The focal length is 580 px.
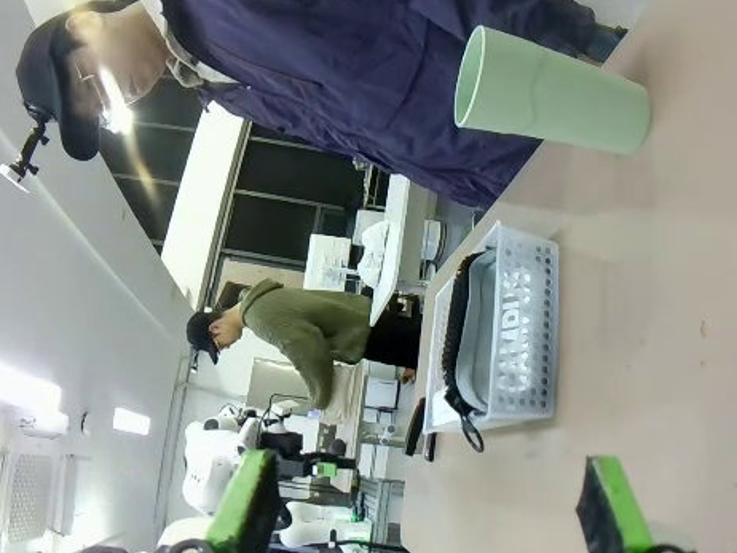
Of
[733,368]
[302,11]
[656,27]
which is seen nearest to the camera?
[733,368]

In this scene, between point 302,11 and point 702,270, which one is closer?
point 702,270

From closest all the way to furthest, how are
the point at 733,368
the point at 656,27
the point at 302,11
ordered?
the point at 733,368
the point at 656,27
the point at 302,11

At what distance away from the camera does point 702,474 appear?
32.2cm

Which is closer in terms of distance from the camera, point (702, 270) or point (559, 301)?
point (702, 270)

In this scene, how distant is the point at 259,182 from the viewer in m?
5.130

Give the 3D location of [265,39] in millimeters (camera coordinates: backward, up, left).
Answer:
(-680, 297, 129)

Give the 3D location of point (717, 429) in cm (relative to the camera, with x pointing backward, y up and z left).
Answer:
(-32.1, -9.8, -22.5)

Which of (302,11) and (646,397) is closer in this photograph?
(646,397)

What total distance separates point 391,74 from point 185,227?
4736mm

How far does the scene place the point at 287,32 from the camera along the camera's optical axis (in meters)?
0.665

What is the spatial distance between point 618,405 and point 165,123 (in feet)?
15.959

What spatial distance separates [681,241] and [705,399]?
0.121m

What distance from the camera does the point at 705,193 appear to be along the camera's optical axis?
36.3 centimetres

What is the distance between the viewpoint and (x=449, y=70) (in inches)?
27.22

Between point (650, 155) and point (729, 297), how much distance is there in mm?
171

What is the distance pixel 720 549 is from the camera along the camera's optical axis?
0.925ft

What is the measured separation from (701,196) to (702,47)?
119mm

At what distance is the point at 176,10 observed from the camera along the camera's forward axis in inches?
27.56

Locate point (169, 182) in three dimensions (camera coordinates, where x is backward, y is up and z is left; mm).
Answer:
(-4912, 838, 1758)

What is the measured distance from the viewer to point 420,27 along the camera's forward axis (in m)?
0.665

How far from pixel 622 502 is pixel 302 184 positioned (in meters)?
5.123

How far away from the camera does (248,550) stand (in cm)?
10.7
